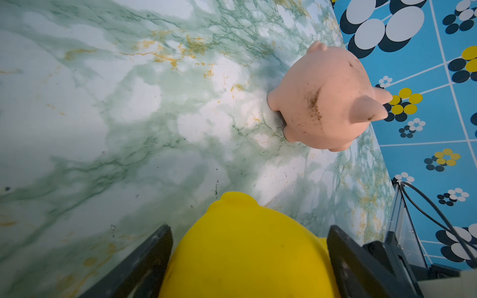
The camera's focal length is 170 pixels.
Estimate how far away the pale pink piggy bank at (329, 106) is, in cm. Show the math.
Physical size: about 10.1 cm
Endpoints: (291, 66), (357, 136)
Apparent size = sqrt((357 - 291)^2 + (136 - 66)^2) = 96 px
Depth = focal length * physical size / apparent size = 170 * 10.1 / 96 = 17.9 cm
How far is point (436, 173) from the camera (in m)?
0.49
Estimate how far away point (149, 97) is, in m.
0.13
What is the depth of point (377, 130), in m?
0.56
